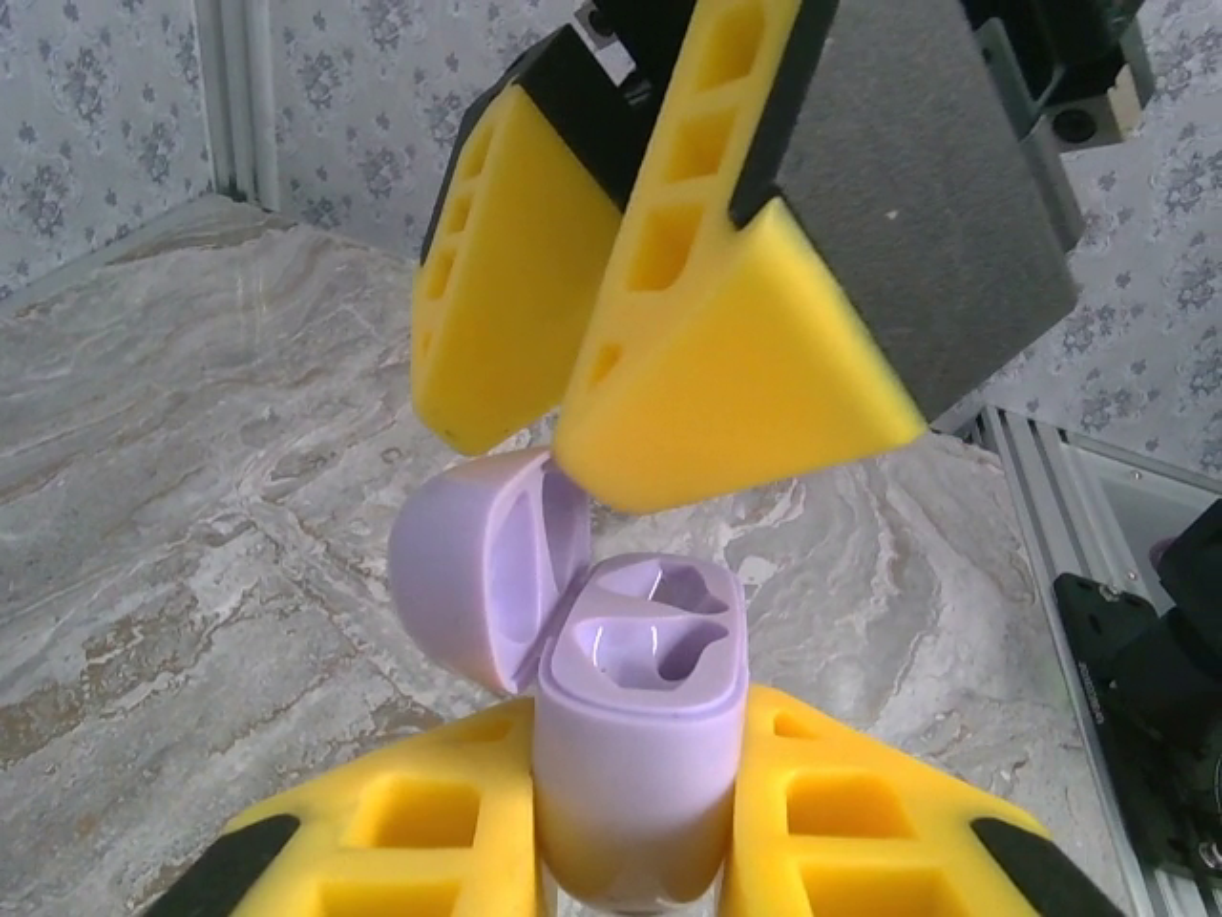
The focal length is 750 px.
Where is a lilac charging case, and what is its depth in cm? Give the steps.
Location: (625, 648)
Edges: (485, 459), (721, 854)
Apparent span = √((721 − 485)² + (854 − 459)²) = 460 px
Actual span ≈ 4.3 cm
Depth = focal length × actual span ÷ apparent span = 750 × 4.3 ÷ 460 = 7.0 cm
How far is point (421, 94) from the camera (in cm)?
63.5
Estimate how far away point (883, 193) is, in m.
0.063
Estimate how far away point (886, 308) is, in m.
0.066
